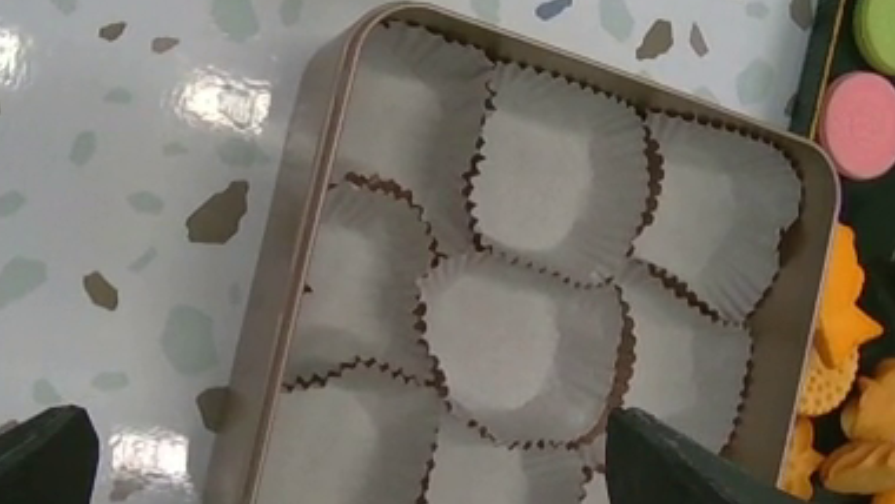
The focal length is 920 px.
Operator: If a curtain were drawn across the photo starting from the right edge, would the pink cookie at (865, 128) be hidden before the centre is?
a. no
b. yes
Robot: b.
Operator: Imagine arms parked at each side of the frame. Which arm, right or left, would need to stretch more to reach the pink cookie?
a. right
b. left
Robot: b.
